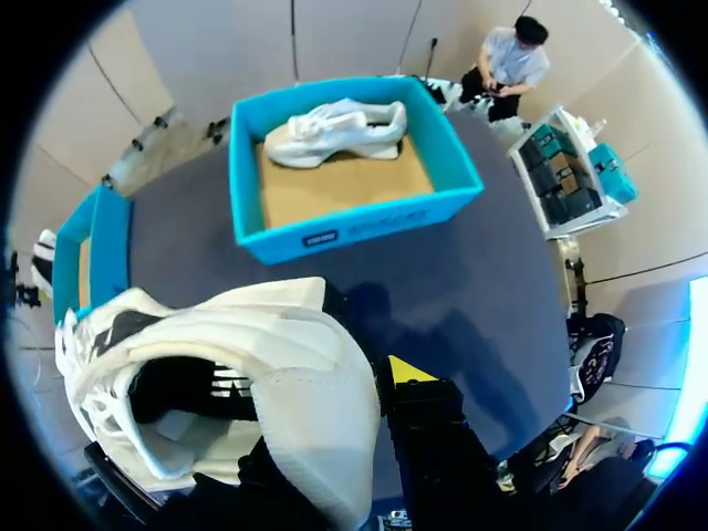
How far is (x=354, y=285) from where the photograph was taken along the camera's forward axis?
413mm

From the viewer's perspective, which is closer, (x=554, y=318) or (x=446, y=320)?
(x=446, y=320)

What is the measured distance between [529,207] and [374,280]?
0.481 metres

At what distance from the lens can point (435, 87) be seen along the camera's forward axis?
4.746 feet

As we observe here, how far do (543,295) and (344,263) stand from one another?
50.1 cm

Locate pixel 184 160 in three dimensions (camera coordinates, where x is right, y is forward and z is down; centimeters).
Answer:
(-131.3, 111.5, -78.8)

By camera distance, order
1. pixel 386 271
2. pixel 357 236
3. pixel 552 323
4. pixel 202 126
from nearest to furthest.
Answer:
1. pixel 357 236
2. pixel 386 271
3. pixel 552 323
4. pixel 202 126

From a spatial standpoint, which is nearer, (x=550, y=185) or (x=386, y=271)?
(x=386, y=271)

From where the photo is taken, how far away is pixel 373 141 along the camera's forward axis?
0.395 metres

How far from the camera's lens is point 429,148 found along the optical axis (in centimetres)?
42.5

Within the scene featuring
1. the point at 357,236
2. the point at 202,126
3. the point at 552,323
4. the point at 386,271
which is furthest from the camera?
the point at 202,126

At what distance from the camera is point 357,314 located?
0.405 m

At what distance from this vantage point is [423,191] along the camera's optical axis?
1.515 feet

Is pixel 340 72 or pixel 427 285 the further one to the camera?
pixel 340 72

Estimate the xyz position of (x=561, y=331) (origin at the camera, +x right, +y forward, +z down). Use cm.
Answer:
(53.3, 47.1, 16.4)

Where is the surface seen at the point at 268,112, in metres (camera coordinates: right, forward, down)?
(-0.201, 0.350, -0.317)

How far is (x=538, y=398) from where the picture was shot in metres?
0.429

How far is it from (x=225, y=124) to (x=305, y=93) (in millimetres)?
1488

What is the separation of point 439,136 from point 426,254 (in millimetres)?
235

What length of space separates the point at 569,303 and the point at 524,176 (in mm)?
1123

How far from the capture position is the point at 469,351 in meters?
0.423

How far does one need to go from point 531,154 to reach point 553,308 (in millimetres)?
1477

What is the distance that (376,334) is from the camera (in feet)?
1.327
